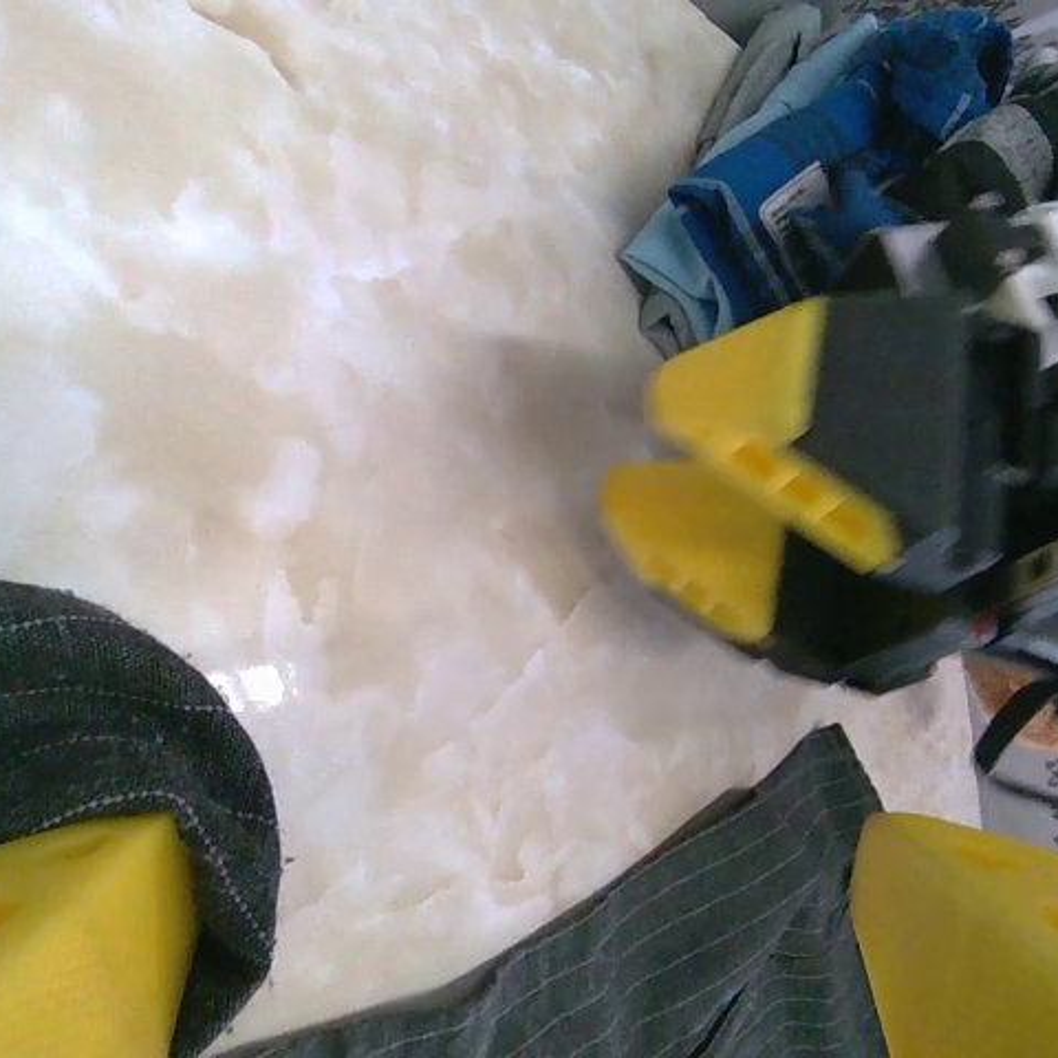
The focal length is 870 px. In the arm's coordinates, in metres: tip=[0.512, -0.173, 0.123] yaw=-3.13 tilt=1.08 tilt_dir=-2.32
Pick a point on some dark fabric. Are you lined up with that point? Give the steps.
Dark fabric: at (5, 710)
Where the gripper would land if lowered vertically: (84, 806)
Gap right in the picture ≈ -0.030 m
Gap up in the picture ≈ 0.015 m
Picture right, in the arm's axes = (cos(yaw), sin(yaw)) = (cos(-3.13), sin(-3.13)) = (-1.000, -0.012)
Picture up, in the arm's axes = (-sin(yaw), cos(yaw)) = (0.012, -1.000)
Move = gap right · picture right + gap up · picture up = -0.030 · (-1.000, -0.012) + 0.015 · (0.012, -1.000) = (0.030, -0.015) m
Target = tip + move = (0.512, -0.173) + (0.030, -0.015) = (0.542, -0.188) m
Length of the move = √(0.030² + (-0.015)²) = 0.034 m
Lined up (within 0.02 m)? 0.034 ≥ 0.02, so no
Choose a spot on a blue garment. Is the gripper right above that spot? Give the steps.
Blue garment: at (931, 71)
Where the gripper would land if lowered vertically: (84, 806)
Gap right in the picture ≈ 0.219 m
Gap up in the picture ≈ 0.249 m
Picture right, in the arm's axes = (cos(yaw), sin(yaw)) = (cos(-3.13), sin(-3.13)) = (-1.000, -0.012)
Picture up, in the arm's axes = (-sin(yaw), cos(yaw)) = (0.012, -1.000)
Move = gap right · picture right + gap up · picture up = 0.219 · (-1.000, -0.012) + 0.249 · (0.012, -1.000) = (-0.216, -0.252) m
Target = tip + move = (0.512, -0.173) + (-0.216, -0.252) = (0.296, -0.425) m
Length of the move = √((-0.216)² + (-0.252)²) = 0.332 m
Lined up (within 0.02 m)? 0.332 ≥ 0.02, so no
